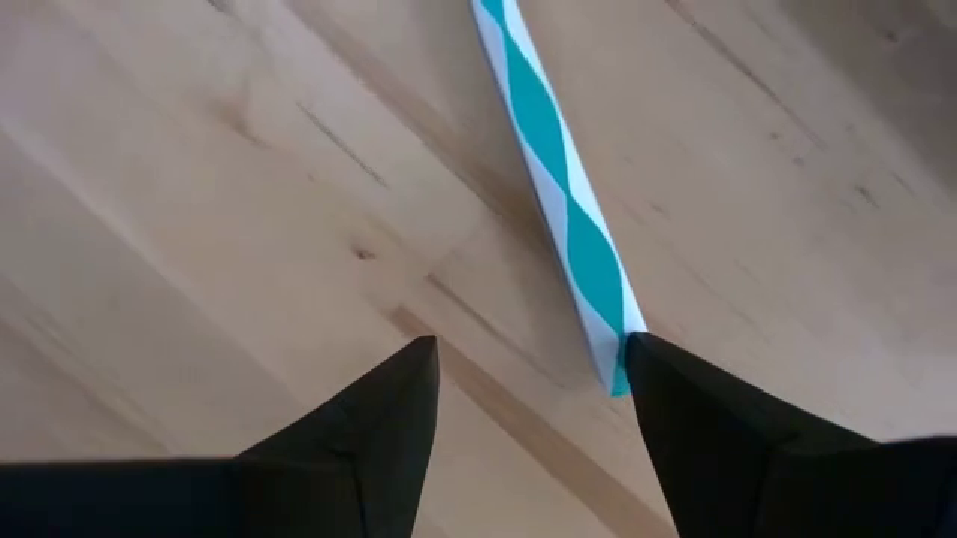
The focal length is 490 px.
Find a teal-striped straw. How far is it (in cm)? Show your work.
Pixel: (557, 180)
Opposite edges: (538, 201), (589, 183)
Apparent size = √((589 − 538)² + (201 − 183)²) = 54 px
Physical size ≈ 1.1 cm
Depth = focal length × physical size / apparent size = 490 × 1.1 / 54 = 10.0 cm
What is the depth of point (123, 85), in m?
0.13
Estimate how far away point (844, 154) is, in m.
0.10
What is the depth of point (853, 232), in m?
0.10
